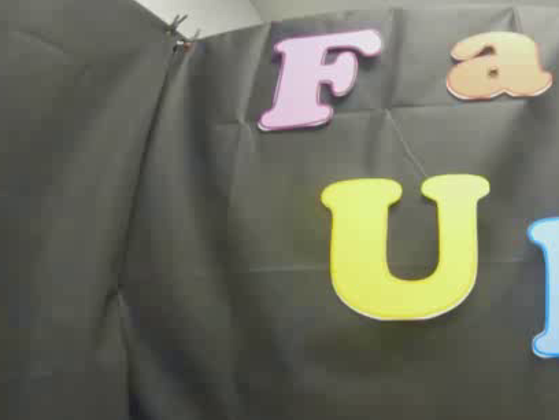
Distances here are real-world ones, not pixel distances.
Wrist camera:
Measured point to point, point (297, 191) and point (458, 99) are 44.4 centimetres apart.
Relative to the camera, point (458, 99) sits at a depth of 95.4 centimetres.
Of point (193, 41) and point (492, 317), the shallower in depth is point (492, 317).
